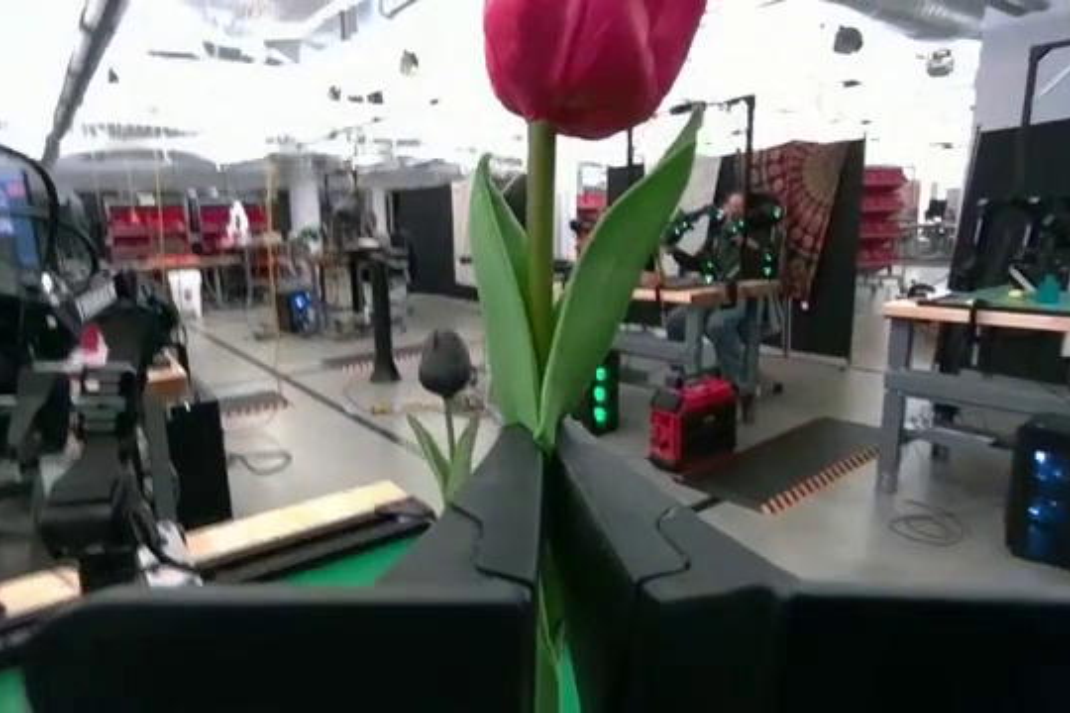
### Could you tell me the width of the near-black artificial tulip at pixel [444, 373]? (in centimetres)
3.4 cm

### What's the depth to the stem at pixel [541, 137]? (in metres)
0.093 m

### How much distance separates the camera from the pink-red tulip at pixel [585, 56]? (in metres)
0.087 m

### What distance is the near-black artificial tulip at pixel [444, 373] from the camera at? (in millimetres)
421 mm

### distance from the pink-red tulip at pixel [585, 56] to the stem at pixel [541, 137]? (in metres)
0.012 m

